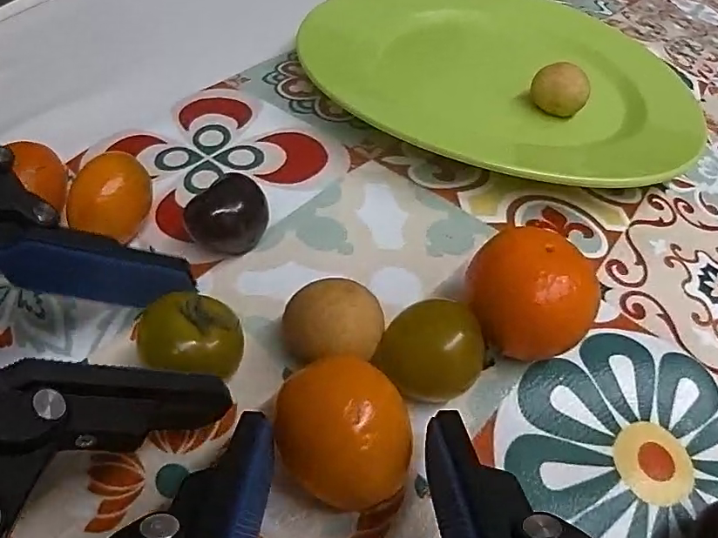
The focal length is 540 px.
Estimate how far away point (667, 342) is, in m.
0.163
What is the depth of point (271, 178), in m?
0.207
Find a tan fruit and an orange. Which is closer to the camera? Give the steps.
Tan fruit: at (334, 315), depth ≈ 13.9 cm
Orange: at (343, 437), depth ≈ 10.8 cm
Depths: 10.8 < 13.9
Closer: orange
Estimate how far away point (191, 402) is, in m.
0.122
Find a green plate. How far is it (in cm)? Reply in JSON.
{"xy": [436, 64], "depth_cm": 26.6}
